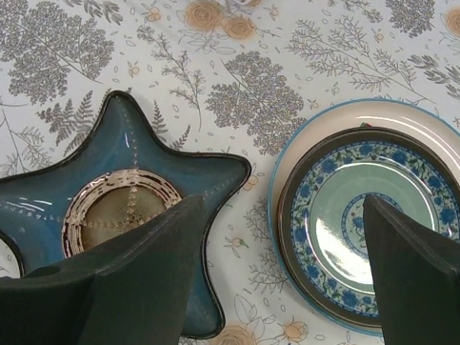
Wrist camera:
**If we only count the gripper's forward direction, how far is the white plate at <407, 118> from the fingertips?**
The white plate at <407, 118> is 172 millimeters ahead.

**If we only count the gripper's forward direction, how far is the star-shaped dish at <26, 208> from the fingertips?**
The star-shaped dish at <26, 208> is 80 millimeters ahead.

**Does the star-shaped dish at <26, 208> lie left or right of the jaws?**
I'm going with left.

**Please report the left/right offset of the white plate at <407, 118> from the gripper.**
114 millimeters to the right, more or less.

